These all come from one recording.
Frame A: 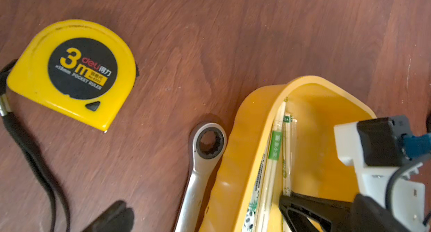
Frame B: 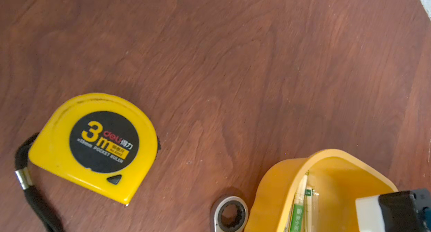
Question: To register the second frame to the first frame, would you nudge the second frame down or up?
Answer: Up.

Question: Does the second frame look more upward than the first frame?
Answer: Yes.

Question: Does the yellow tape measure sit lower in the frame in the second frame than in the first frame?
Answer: Yes.

